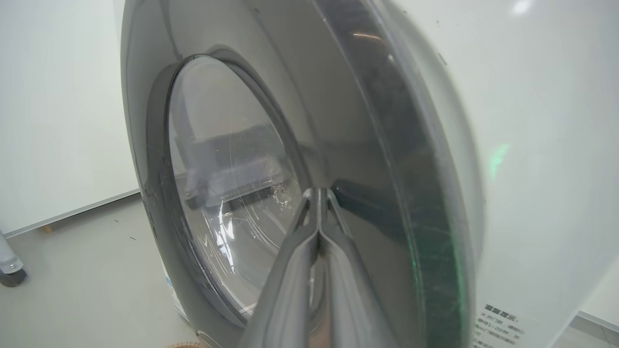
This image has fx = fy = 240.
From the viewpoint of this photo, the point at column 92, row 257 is 747mm away.
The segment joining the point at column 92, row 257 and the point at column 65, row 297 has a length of 167mm.
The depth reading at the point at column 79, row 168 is 757mm.
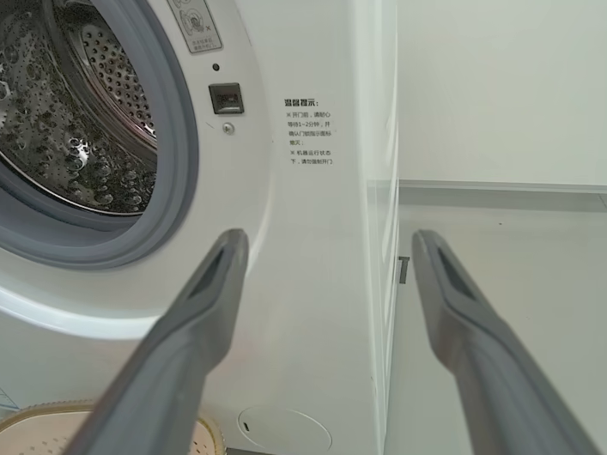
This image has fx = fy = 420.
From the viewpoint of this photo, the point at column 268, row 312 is 360mm away.
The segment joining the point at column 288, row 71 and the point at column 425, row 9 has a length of 615mm.
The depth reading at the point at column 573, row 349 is 618mm.
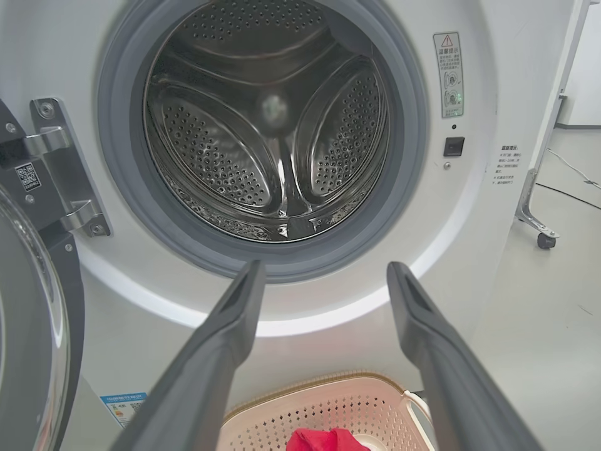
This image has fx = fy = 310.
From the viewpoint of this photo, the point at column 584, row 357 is 567mm away.
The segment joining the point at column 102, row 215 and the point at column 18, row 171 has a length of 89mm.
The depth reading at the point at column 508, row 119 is 298mm.
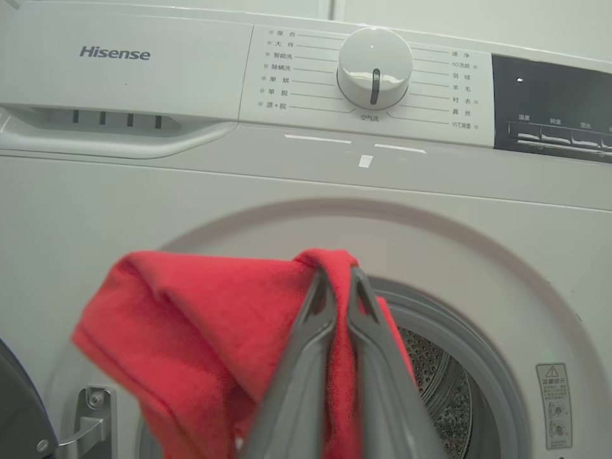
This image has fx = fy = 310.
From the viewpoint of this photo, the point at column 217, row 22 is 254mm away.
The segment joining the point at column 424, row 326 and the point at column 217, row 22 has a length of 281mm.
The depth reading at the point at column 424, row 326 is 223mm.
